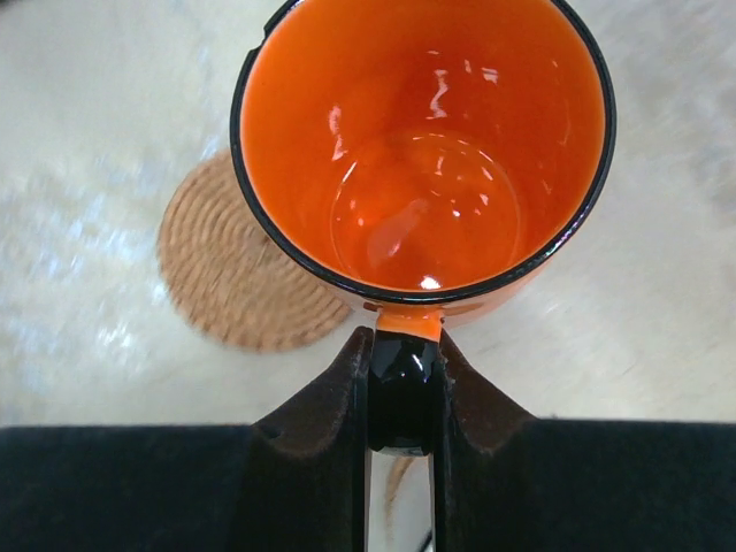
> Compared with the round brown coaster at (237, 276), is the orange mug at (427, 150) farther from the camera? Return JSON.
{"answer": false}
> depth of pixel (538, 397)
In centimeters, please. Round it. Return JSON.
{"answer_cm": 25}
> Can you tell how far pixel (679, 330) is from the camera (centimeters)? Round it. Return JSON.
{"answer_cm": 25}
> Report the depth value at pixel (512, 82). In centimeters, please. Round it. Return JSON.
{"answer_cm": 14}
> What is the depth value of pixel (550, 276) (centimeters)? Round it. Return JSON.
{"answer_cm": 26}
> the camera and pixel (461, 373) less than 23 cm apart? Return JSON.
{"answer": true}
